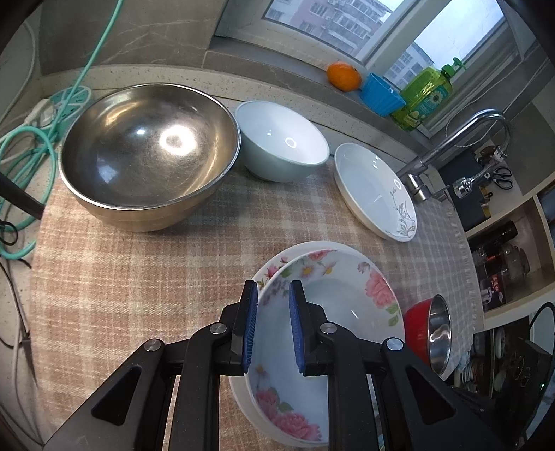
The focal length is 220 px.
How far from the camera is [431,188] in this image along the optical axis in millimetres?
617

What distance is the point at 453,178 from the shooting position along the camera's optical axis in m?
0.592

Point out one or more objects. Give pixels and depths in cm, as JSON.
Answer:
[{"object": "smooth pale-green bowl", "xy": [281, 140], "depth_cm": 24.8}, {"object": "blue cup", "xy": [381, 94], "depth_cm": 38.1}, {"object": "flowered plate", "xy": [333, 303], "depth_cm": 20.2}, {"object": "green bottle", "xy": [423, 92], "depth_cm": 38.0}, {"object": "big round bowl", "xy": [147, 161], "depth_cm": 15.7}, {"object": "checked woven cloth", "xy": [118, 278], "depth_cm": 13.7}]

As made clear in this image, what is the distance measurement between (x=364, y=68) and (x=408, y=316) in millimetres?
567

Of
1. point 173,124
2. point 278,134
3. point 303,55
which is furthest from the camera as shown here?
point 303,55

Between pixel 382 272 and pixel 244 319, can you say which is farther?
pixel 382 272

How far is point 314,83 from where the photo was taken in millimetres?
354

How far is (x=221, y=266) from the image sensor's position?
0.589 ft

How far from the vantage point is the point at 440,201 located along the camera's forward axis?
54.1 centimetres

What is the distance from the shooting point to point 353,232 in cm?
27.0

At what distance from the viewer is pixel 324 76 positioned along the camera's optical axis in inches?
15.44

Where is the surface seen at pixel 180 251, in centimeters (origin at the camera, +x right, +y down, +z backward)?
(-8.2, 2.2, -17.0)

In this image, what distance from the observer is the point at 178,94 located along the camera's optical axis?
0.540 feet

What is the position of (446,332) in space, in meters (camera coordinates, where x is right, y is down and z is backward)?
(0.248, 0.154, -0.217)

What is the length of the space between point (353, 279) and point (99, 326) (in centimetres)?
23.6

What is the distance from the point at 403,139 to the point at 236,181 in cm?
52.4

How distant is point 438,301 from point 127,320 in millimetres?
349

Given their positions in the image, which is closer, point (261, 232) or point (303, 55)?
point (261, 232)
